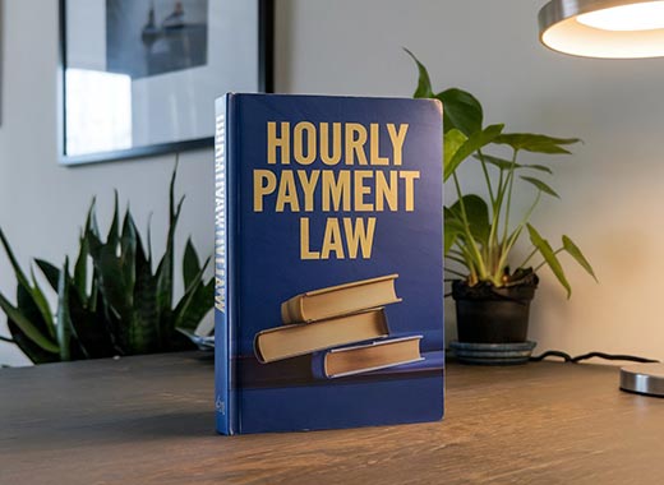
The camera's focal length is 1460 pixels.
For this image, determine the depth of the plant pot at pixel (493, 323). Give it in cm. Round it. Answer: 143 centimetres
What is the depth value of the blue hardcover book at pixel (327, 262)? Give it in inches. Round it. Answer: 42 inches
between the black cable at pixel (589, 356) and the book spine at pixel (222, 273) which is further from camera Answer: the black cable
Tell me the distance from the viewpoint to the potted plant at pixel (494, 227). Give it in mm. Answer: 1459 millimetres
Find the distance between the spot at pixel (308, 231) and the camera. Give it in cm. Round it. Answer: 108 centimetres
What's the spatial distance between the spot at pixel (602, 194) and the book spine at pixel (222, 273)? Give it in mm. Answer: 549 millimetres
